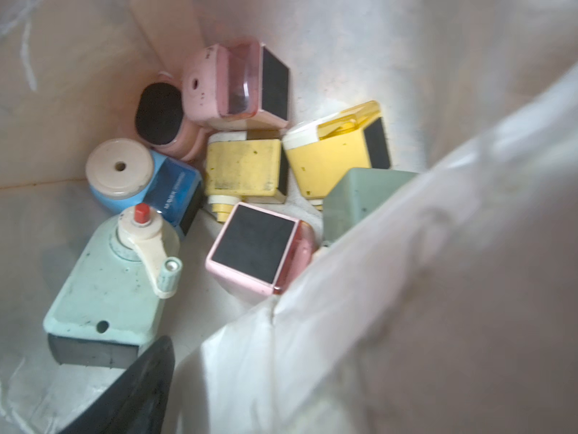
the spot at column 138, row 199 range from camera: 7.0 in
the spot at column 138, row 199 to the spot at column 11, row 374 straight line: 4.5 in
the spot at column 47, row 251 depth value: 5.7 in
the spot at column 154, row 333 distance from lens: 5.3 in
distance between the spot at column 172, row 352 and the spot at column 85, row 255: 4.0 in
